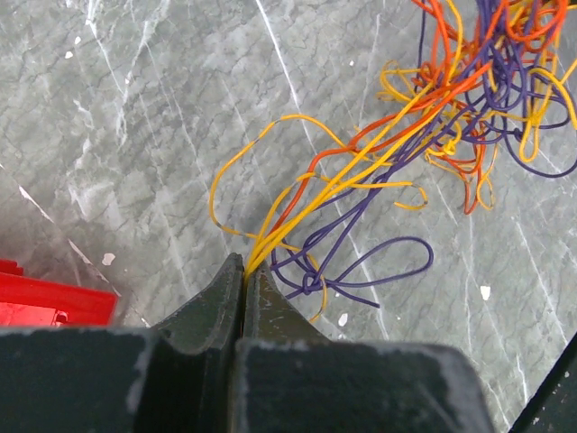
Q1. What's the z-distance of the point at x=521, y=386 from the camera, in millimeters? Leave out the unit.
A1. 270

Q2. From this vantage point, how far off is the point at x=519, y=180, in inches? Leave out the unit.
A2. 11.7

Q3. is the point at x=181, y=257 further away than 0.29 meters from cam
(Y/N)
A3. N

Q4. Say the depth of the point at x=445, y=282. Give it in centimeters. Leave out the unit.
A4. 26.5

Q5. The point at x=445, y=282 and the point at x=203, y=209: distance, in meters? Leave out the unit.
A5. 0.167

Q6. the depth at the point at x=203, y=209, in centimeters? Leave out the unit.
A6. 22.8

